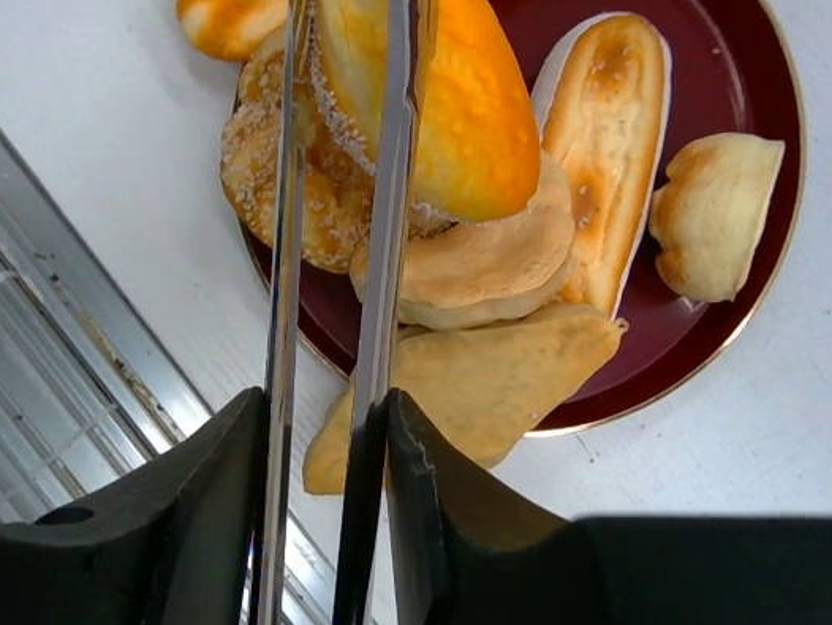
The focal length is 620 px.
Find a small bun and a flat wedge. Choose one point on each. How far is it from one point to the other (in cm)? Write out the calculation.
Small bun: pixel (714, 209), depth ≈ 27.8 cm
Flat wedge: pixel (500, 393), depth ≈ 27.5 cm
Difference across the image ≈ 12.8 cm
Depth difference = 27.8 - 27.5 = 0.3 cm
Distance = √(difference across the image² + depth difference²) = √(12.8² + 0.3²) = 12.8 cm
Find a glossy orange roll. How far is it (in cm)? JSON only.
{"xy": [470, 98], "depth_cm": 18.7}
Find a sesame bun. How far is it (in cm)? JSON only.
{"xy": [260, 170], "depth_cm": 26.5}
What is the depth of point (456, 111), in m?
0.19
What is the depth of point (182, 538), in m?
0.07
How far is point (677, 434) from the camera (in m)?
0.35
